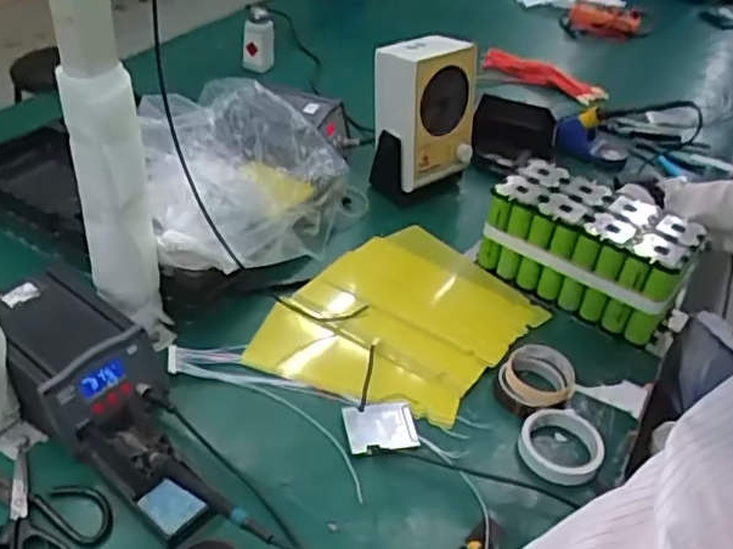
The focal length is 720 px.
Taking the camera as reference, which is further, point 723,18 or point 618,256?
point 723,18

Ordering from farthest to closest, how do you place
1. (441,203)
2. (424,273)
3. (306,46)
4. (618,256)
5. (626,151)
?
(306,46), (626,151), (441,203), (424,273), (618,256)

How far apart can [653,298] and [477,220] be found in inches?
13.77

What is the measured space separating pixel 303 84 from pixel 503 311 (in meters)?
0.969

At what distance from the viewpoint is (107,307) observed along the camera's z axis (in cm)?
81.5

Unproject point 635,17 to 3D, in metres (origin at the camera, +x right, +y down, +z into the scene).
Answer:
(0.719, -0.688, 1.928)

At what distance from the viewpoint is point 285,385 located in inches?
34.01

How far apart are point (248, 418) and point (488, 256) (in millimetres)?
443

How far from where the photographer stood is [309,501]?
0.754 metres

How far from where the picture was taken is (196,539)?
0.699m

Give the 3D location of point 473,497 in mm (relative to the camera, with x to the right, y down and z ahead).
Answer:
(115, 241, 775)

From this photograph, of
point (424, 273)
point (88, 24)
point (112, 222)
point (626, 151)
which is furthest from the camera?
point (626, 151)

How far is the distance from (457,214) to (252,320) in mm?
446

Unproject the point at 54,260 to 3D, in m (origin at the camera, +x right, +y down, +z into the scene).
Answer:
(-0.452, -0.020, 1.030)

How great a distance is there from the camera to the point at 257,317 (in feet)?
3.103

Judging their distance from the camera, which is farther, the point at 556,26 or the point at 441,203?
the point at 556,26

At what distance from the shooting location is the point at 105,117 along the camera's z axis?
71.5cm

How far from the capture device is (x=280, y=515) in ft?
2.412

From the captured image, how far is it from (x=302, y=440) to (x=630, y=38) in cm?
156.4

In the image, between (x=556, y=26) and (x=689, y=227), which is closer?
(x=689, y=227)

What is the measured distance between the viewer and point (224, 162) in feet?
3.349

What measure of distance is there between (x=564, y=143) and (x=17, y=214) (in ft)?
3.231

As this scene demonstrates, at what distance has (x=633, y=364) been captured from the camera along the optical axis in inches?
37.72
